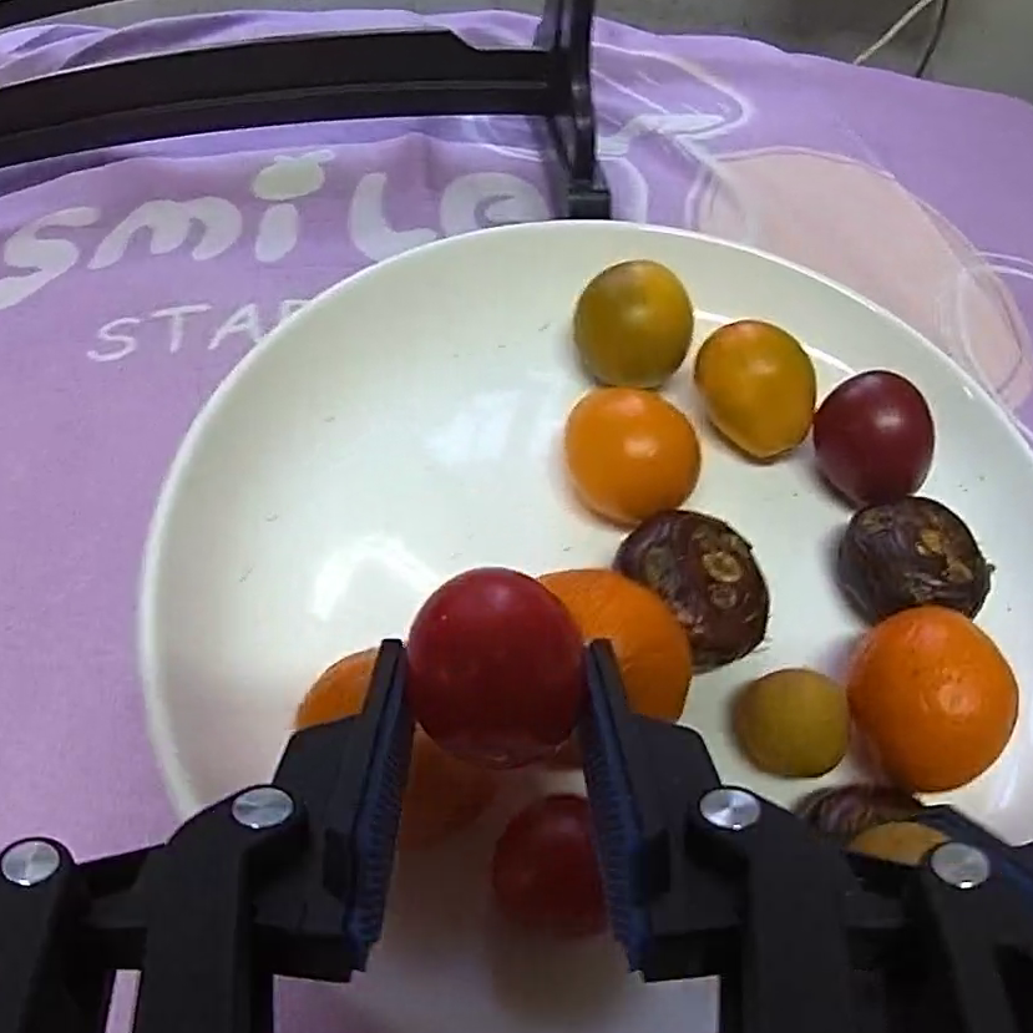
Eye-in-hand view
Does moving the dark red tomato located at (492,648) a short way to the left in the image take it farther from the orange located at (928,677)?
yes
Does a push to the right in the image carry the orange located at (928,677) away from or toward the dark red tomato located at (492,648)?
away from
